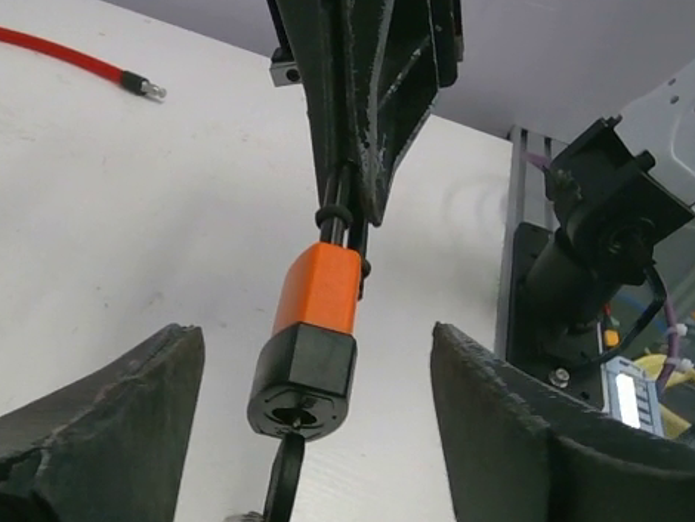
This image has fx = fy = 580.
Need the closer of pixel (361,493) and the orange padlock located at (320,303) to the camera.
The orange padlock located at (320,303).

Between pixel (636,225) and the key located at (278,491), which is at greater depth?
Pixel (636,225).

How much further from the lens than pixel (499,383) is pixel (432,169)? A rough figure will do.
494 mm.

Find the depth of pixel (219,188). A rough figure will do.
487 mm.

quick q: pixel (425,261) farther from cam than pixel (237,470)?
Yes.

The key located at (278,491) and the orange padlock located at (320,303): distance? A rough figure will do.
44 mm.

